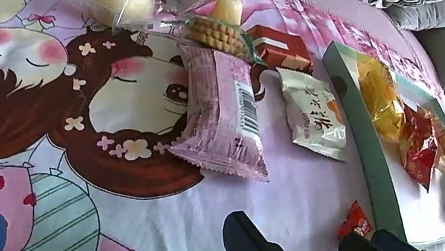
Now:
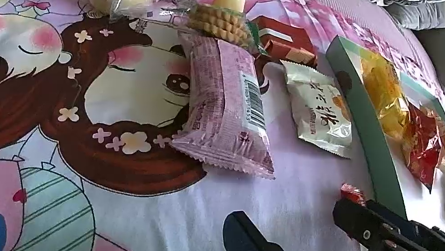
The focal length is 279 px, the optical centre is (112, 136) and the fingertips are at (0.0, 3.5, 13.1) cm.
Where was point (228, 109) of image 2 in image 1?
[223, 117]
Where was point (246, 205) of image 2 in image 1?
[242, 207]
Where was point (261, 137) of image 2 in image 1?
[254, 143]
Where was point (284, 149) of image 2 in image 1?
[279, 154]
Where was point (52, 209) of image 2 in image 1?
[60, 211]
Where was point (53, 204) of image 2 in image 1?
[60, 207]
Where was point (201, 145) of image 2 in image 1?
[198, 151]
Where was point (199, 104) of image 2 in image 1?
[195, 113]
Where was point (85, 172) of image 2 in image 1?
[91, 177]
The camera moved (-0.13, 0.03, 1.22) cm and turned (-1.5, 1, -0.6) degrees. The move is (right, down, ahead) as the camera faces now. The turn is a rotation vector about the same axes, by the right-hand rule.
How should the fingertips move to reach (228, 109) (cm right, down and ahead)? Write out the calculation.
In image 1: (223, 117)
Lens distortion: too large to triangulate
Estimated depth ≈ 14.1 cm
Right of the camera ≈ 6.3 cm
Down from the camera ≈ -1.5 cm
From the fingertips = (right, down, depth) - fingertips = (6.3, -1.5, 14.1) - (0.0, 3.5, 13.1) = (6.3, -5.0, 1.0) cm
Between the fingers? no
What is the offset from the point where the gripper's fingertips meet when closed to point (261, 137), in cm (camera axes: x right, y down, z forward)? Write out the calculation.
In image 1: (254, 143)
Lens distortion: too large to triangulate
Estimated depth ≈ 14.2 cm
Right of the camera ≈ 8.4 cm
Down from the camera ≈ 0.0 cm
From the fingertips = (right, down, depth) - fingertips = (8.4, 0.0, 14.2) - (0.0, 3.5, 13.1) = (8.4, -3.5, 1.1) cm
Between the fingers? no
